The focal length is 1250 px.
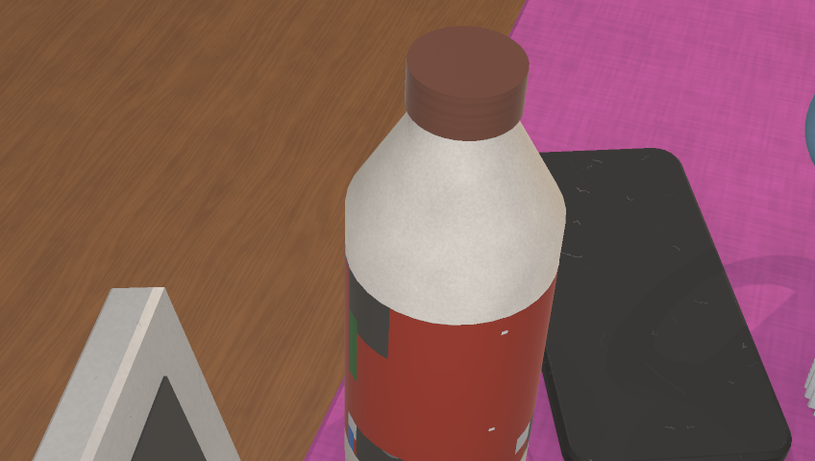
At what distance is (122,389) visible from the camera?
0.158 meters

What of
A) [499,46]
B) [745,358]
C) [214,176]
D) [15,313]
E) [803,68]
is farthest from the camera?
[214,176]

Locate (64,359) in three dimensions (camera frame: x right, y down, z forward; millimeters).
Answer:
(-372, 140, 1361)

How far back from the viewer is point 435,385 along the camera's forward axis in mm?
344

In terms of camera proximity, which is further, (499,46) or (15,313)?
(15,313)

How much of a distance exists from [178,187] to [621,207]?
114.5 cm

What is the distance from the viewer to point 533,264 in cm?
32.2

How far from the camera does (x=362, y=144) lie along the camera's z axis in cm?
164.6

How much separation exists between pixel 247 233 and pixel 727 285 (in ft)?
3.611

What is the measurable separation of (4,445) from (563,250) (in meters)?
0.956

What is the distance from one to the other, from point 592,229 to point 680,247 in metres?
0.034

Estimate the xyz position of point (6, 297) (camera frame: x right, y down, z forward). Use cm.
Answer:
(-45.6, 7.6, 142.5)

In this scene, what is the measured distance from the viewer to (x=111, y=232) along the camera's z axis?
1508 mm

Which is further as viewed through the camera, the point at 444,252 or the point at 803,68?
the point at 803,68

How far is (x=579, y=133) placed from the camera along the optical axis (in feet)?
1.755

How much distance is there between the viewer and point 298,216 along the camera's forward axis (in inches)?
60.66

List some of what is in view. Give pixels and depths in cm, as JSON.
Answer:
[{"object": "phone", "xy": [649, 323], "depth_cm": 44.4}]

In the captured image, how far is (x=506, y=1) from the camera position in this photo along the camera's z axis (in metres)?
1.907
